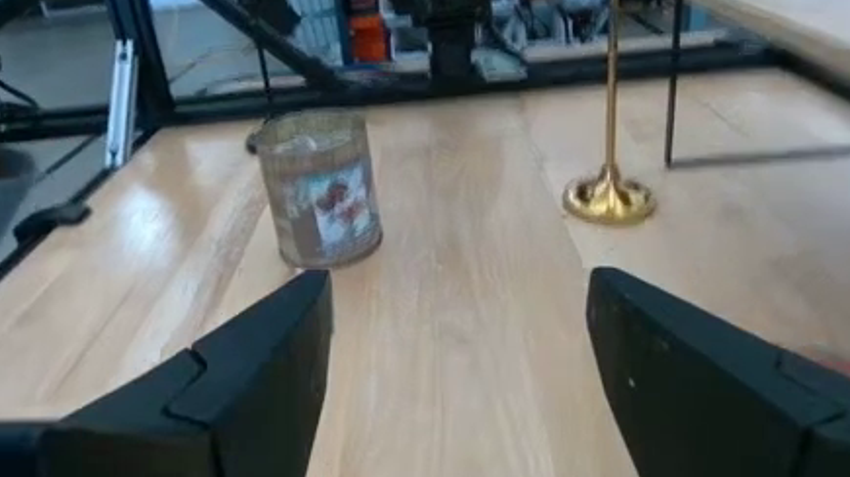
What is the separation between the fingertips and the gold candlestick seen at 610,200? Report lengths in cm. about 38.2 centimetres
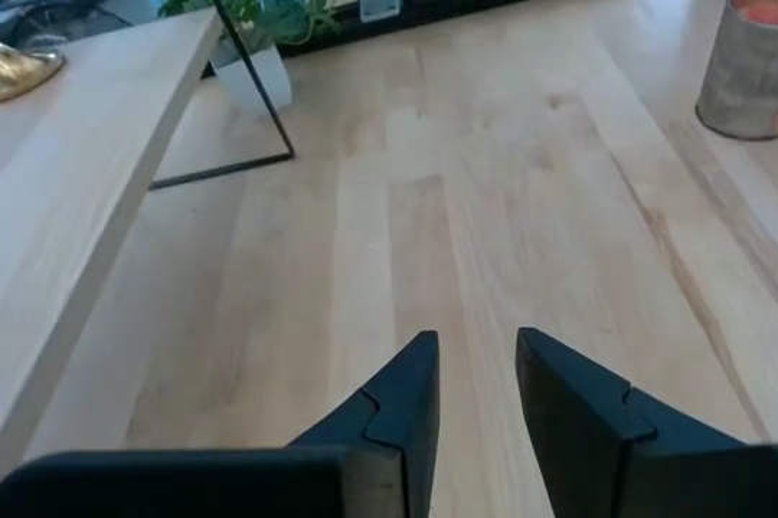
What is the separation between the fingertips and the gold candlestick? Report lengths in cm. about 39.4 centimetres
